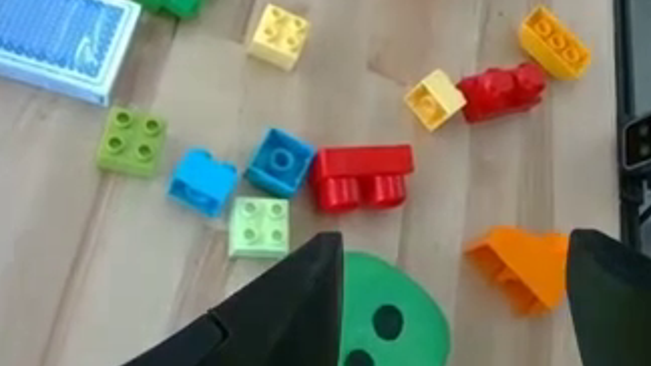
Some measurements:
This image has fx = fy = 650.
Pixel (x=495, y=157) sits 48.2 centimetres from the camera.
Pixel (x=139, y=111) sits 41.0 centimetres from the camera.
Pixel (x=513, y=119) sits 49.9 centimetres from the camera.
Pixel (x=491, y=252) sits 43.2 centimetres from the camera.
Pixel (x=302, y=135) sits 43.9 centimetres from the camera.
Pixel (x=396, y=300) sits 33.8 centimetres from the camera.
